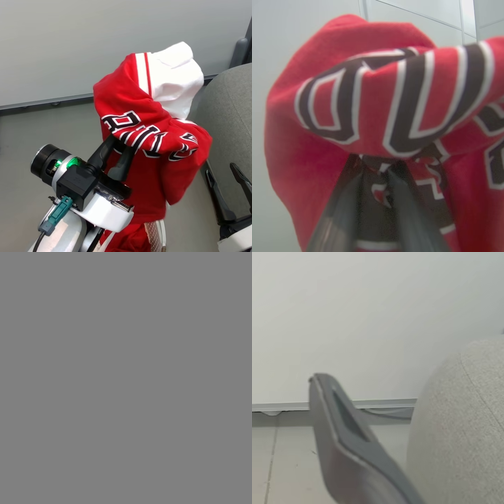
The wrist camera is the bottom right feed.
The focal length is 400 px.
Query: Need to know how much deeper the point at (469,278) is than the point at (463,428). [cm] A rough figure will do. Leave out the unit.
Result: 32
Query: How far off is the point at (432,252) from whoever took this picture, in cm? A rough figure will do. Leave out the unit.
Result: 71
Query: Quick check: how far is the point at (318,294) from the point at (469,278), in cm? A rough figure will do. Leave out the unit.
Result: 25
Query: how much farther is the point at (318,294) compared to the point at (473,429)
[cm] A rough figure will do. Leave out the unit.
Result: 30
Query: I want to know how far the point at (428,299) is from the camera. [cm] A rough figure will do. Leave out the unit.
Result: 76
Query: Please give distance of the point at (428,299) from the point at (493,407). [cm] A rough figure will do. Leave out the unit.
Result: 38
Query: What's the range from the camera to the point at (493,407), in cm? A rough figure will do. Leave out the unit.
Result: 41
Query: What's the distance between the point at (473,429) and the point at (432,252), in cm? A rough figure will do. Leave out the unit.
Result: 39
